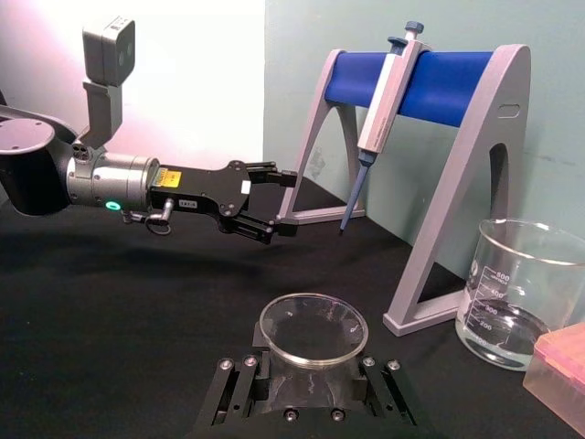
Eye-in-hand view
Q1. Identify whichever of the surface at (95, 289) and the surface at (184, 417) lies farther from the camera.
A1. surface at (95, 289)

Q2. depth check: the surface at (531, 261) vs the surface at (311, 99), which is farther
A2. surface at (311, 99)

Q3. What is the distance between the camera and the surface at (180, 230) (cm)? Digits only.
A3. 56.0

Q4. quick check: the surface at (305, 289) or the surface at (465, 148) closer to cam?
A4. surface at (465, 148)

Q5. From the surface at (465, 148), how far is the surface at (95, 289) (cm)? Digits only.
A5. 41.0

